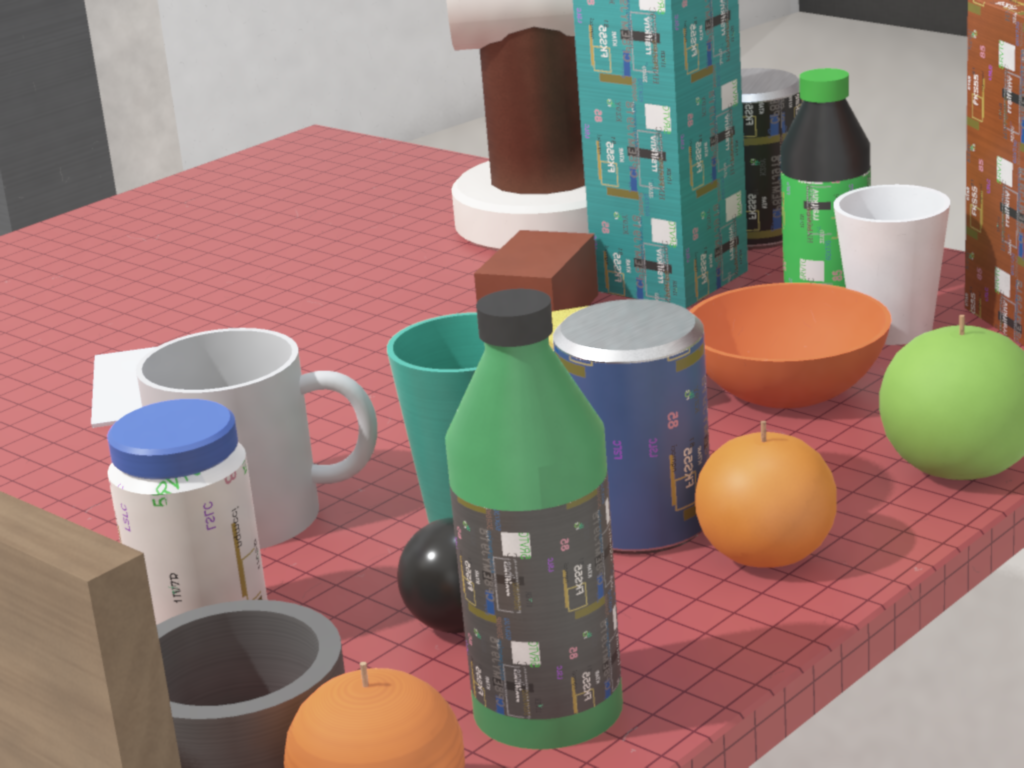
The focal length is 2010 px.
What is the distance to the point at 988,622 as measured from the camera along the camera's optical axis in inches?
84.97

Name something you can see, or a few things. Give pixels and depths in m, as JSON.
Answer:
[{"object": "bowl", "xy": [791, 335], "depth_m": 1.194}, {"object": "cup", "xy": [895, 251], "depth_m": 1.177}]

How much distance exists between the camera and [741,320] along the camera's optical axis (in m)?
1.193

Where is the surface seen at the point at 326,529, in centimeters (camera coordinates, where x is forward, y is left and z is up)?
(104.7, 9.7, -7.6)

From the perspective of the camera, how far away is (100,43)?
89.28 inches

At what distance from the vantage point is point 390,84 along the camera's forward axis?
3924 mm

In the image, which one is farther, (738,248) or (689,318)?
(738,248)

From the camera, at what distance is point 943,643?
83.73 inches

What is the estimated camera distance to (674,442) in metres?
0.971

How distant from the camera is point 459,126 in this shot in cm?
406.0

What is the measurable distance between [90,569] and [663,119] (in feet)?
2.431

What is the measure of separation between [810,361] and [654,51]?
0.248 m

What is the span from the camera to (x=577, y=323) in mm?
987

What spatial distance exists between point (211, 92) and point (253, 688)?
286.2 cm

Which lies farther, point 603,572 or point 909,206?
point 909,206

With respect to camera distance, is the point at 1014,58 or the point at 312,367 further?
the point at 312,367

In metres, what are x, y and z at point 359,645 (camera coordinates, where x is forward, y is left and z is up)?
(0.936, 0.071, -0.122)

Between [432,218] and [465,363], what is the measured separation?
0.463 m
